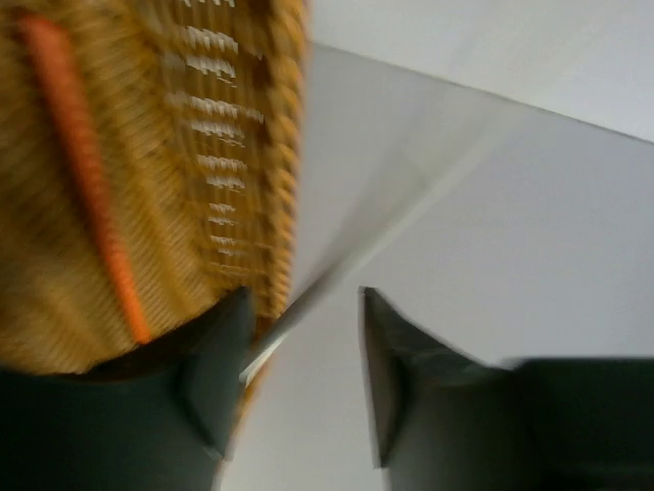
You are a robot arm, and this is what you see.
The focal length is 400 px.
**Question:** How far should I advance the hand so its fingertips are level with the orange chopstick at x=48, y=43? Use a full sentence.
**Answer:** Only counting the approach direction, the orange chopstick at x=48, y=43 is forward of the fingertip plane by 1.0 inches.

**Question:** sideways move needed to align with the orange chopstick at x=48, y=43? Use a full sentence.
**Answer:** To be in line with the orange chopstick at x=48, y=43, the fingertips should slide 2.6 inches to the left.

